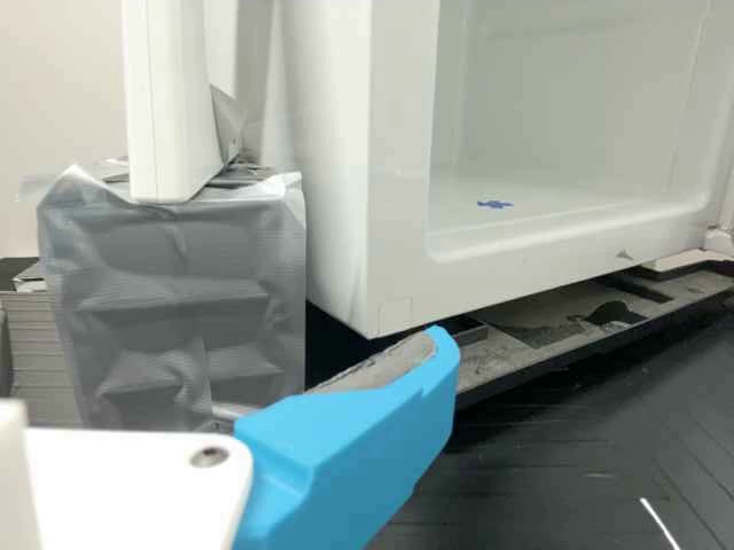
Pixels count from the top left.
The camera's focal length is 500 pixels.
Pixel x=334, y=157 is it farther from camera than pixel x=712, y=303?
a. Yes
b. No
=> b
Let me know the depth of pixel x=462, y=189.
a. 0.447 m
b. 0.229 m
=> a
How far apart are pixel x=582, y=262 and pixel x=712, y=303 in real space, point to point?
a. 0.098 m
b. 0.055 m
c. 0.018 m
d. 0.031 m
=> a
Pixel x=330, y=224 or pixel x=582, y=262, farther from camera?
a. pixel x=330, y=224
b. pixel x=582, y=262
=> b
